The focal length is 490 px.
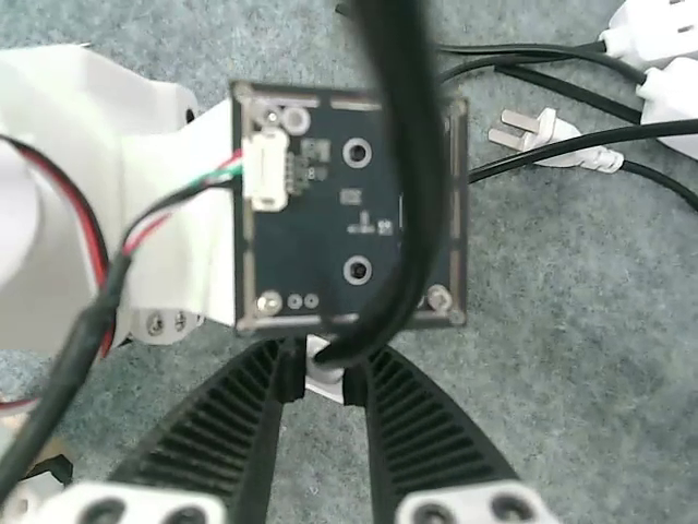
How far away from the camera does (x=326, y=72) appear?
0.706ft

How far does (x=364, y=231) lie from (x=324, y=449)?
0.486 ft

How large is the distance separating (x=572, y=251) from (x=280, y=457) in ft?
0.491

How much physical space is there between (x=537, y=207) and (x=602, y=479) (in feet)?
0.377

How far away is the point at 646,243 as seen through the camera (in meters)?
0.207

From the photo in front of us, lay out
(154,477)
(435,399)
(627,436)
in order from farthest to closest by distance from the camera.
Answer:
(627,436) → (435,399) → (154,477)

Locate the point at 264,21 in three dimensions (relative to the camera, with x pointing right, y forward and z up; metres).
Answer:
(-0.042, 0.217, 0.106)

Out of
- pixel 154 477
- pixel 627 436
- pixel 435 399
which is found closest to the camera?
pixel 154 477

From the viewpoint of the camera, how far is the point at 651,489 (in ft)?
0.661

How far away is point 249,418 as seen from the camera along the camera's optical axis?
0.310 feet

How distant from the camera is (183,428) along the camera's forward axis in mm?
88

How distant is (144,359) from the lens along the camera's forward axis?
0.210 metres

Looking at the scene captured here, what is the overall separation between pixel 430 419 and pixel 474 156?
0.143 meters

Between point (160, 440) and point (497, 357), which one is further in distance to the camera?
point (497, 357)

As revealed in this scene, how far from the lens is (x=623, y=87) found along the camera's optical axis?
0.211 metres

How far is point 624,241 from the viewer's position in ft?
0.679

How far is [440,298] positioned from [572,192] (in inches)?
6.01

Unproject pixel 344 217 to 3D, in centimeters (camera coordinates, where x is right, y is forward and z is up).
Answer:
(-0.3, 8.4, 0.8)

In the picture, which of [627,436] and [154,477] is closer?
[154,477]

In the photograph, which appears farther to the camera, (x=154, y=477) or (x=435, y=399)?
(x=435, y=399)

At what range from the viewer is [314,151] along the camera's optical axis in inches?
3.25

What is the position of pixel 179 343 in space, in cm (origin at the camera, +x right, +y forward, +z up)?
(-7.7, 21.1, -3.5)
